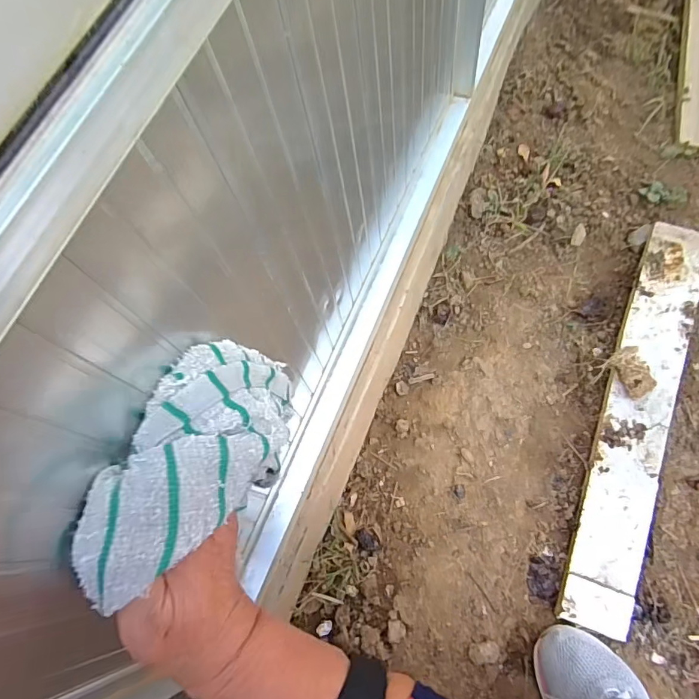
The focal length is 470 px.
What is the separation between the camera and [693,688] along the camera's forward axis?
467 millimetres

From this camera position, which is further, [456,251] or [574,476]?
[456,251]

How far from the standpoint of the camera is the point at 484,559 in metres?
0.541

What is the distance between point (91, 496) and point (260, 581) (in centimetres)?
28.2

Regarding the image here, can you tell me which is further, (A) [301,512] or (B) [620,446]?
(B) [620,446]

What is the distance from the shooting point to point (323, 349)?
501 mm

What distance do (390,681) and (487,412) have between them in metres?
0.392

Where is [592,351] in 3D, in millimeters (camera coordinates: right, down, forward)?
(334, 4, 616)

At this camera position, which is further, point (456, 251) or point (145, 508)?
point (456, 251)

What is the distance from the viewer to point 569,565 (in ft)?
1.721

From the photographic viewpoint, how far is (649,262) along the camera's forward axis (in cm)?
61.1

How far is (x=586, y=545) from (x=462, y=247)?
43.0cm

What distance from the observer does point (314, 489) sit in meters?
0.501

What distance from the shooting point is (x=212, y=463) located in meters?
0.230

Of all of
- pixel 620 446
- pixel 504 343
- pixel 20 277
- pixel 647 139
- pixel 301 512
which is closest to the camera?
pixel 20 277

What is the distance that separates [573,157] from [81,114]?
0.729 metres

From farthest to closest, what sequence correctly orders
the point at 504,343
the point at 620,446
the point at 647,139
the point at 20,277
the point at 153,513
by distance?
the point at 647,139, the point at 504,343, the point at 620,446, the point at 153,513, the point at 20,277

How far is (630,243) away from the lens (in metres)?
0.654

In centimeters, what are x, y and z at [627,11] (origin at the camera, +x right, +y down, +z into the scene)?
(49.4, -59.3, 83.3)

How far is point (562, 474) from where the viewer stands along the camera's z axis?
0.571 meters

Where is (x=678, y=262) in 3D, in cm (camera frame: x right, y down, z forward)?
(44.5, -11.6, 60.7)

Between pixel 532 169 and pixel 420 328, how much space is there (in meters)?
0.304

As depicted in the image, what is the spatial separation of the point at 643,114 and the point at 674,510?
61.0 centimetres
